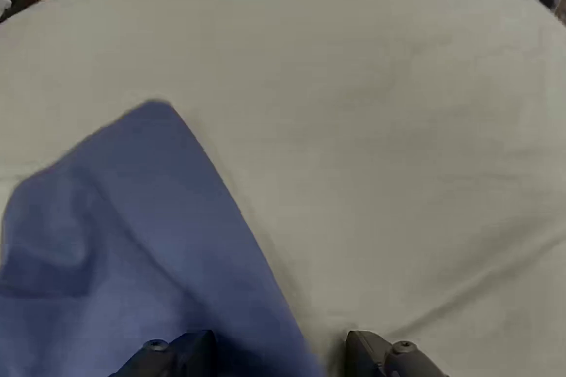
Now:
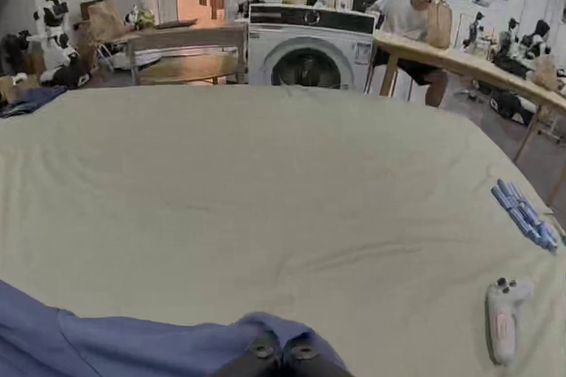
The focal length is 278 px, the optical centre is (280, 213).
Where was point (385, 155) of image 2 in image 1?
[446, 8]
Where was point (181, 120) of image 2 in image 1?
[84, 10]
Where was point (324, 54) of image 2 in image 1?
out of view
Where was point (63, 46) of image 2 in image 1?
out of view
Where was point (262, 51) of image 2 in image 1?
out of view
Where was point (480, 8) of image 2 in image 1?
out of view
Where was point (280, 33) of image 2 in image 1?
out of view
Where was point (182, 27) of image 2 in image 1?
out of view
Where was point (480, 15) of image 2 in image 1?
out of view
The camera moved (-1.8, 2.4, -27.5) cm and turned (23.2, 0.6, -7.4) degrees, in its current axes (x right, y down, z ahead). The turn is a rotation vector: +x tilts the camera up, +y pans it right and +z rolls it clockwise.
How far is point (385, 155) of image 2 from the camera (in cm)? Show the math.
Same point in image 1: (446, 8)
Lens distortion: too large to triangulate
Depth ≈ 57.1 cm
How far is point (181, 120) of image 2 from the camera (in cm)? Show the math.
Same point in image 1: (84, 10)
Lens distortion: too large to triangulate
Depth ≈ 66.7 cm
